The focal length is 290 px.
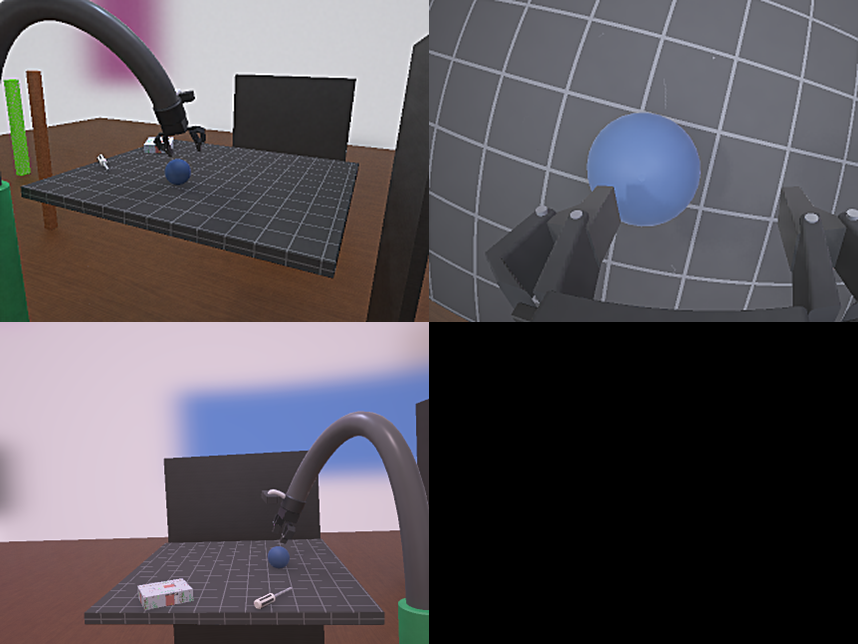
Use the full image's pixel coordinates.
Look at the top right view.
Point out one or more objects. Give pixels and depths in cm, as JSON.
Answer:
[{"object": "ball", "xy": [645, 168], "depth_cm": 14.0}]

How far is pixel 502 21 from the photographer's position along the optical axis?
200 millimetres

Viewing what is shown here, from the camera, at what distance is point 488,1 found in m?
0.199

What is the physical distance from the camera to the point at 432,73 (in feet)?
0.676

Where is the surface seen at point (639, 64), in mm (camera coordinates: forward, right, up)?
(200, -4, 68)

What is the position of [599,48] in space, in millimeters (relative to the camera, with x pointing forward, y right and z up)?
(200, -34, 80)

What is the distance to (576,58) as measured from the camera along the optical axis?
0.201m

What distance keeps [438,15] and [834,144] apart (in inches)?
14.51

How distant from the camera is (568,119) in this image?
20.5cm

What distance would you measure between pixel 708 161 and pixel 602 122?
0.080m

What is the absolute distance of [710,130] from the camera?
20.3cm

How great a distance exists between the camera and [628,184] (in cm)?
14.1

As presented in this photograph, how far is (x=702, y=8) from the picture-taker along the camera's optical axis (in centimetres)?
19.4
